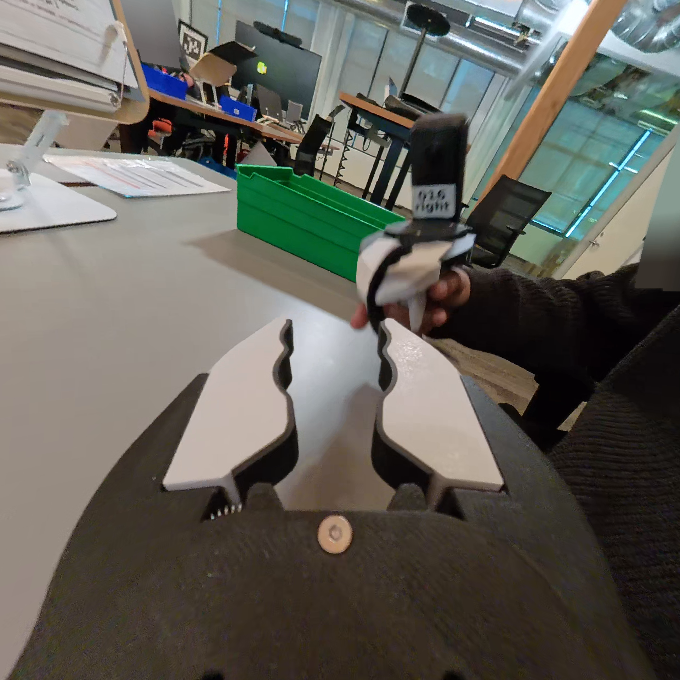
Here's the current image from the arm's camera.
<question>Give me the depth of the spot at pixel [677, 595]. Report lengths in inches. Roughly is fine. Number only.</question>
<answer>6</answer>
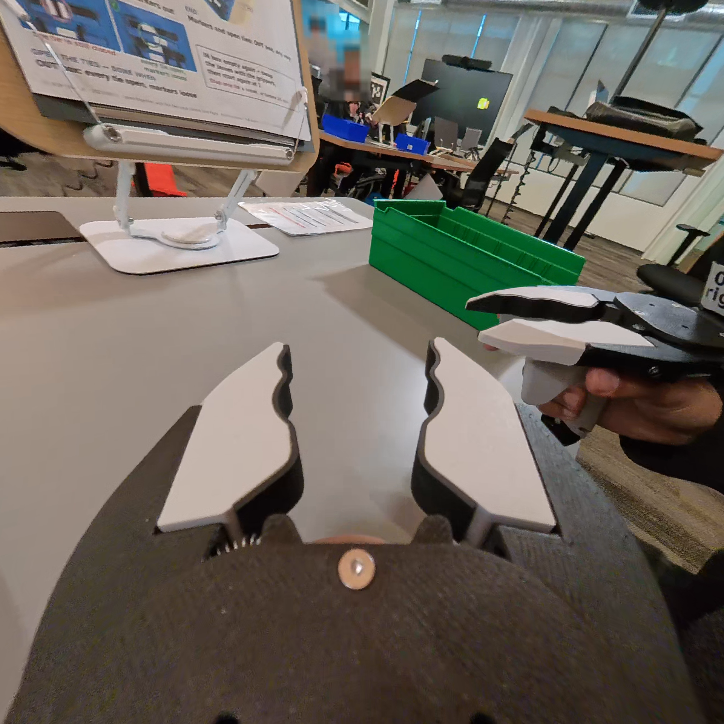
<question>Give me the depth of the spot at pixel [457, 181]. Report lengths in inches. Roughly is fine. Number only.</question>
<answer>132</answer>
